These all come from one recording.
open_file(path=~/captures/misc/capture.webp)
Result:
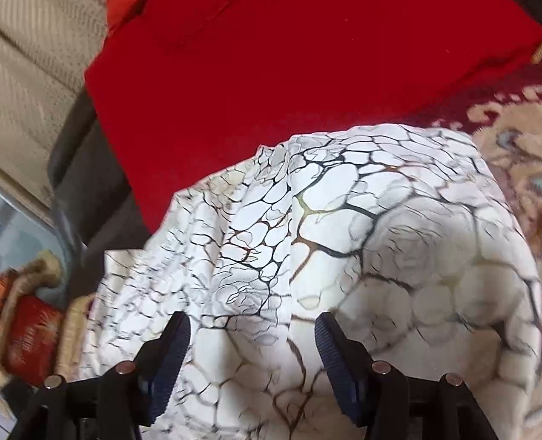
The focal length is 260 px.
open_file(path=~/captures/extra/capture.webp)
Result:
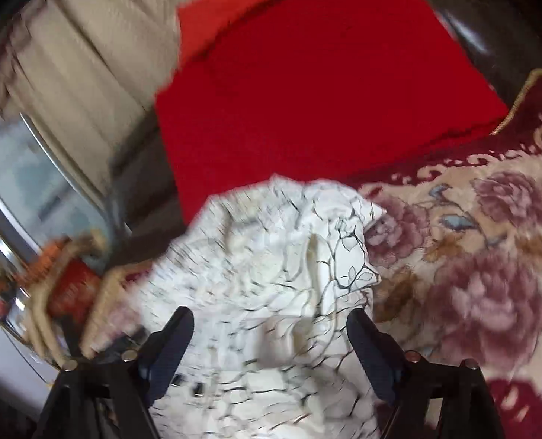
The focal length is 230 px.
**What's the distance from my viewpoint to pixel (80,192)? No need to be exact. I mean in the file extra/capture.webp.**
1.08 m

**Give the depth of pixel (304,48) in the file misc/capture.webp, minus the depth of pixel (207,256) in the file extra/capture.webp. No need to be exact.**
-0.08 m

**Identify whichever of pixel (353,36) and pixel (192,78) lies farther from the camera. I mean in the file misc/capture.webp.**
Pixel (192,78)

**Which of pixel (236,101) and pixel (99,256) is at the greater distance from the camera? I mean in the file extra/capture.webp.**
Pixel (99,256)

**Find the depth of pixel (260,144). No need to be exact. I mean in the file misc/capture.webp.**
0.44 m

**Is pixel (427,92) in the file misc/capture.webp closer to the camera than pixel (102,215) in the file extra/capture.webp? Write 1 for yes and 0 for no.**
1

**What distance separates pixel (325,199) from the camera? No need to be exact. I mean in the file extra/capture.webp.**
0.26 m

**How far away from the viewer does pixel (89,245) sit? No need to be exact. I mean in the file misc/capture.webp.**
0.78 m

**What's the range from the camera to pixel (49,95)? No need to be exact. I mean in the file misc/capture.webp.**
0.64 m

